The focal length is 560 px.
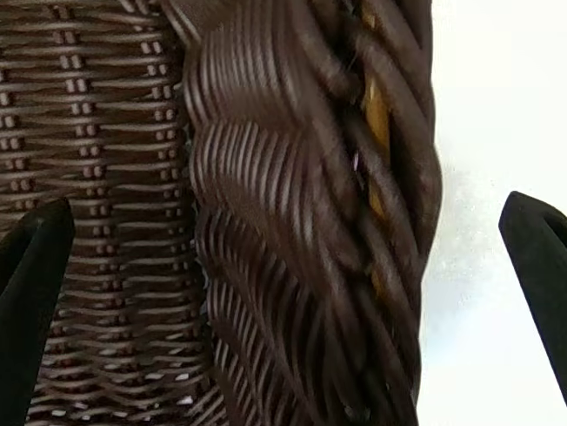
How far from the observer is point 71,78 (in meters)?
0.140

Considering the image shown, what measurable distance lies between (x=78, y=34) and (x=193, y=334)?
87mm

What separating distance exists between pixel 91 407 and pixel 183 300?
0.046 m

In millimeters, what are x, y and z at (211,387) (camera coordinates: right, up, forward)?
(-21, -51, 163)

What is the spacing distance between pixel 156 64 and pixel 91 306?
2.75 inches

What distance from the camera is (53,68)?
13.9 centimetres

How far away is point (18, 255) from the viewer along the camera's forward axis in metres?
0.101

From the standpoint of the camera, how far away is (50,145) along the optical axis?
144 mm

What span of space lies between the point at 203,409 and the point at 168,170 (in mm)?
71

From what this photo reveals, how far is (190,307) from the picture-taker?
16.0 cm

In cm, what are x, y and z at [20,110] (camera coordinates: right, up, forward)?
(-6.8, 2.7, 14.1)

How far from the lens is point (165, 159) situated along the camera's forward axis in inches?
5.83

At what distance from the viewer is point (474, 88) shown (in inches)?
7.59

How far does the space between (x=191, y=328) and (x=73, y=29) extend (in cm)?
8.7

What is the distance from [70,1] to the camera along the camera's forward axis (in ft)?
0.444

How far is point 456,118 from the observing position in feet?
0.638

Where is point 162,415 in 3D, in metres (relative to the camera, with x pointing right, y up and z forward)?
(-0.037, -0.062, 0.166)

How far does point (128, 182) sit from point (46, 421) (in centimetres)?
8.0
